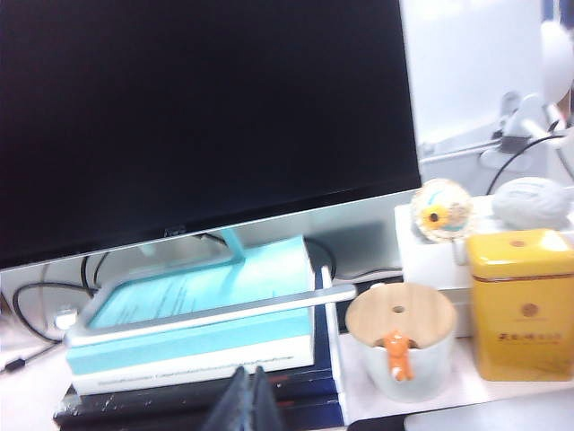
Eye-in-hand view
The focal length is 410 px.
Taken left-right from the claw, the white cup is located 9.7 centimetres to the right.
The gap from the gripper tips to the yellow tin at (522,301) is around 34.1 centimetres.
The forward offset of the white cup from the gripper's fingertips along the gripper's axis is 17.1 centimetres.
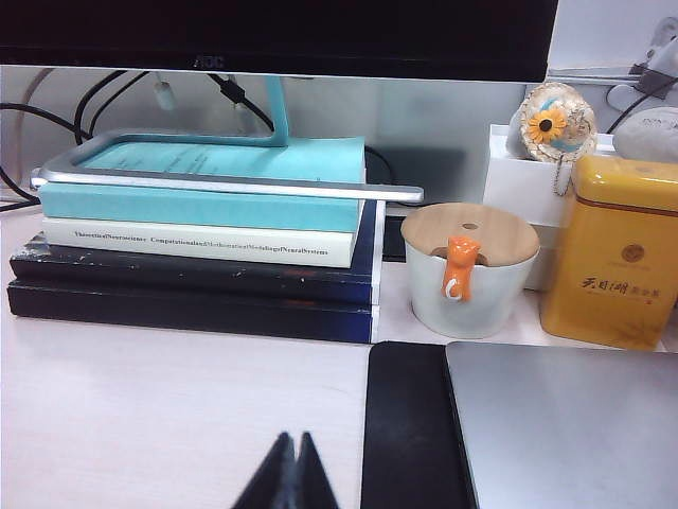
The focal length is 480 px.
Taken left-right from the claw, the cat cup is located 8.6 centimetres to the right.
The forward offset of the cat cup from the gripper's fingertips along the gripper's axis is 20.9 centimetres.
